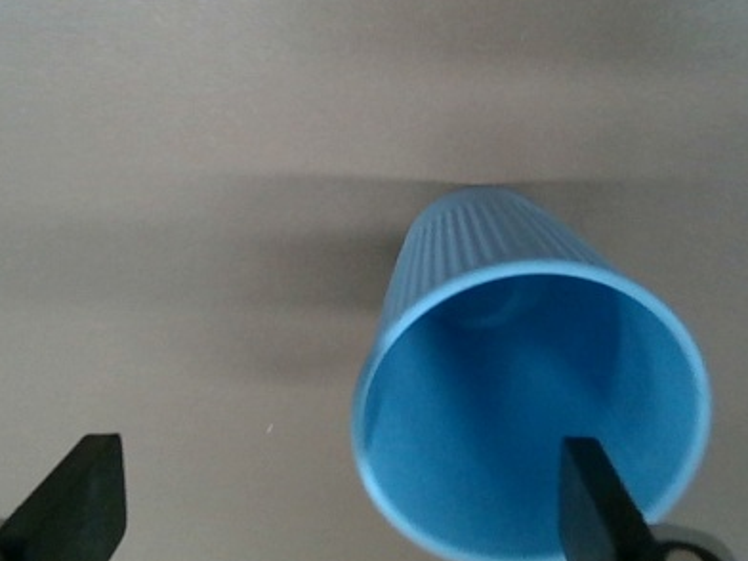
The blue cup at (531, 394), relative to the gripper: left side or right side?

My answer: right.

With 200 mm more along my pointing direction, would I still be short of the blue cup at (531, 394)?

No.

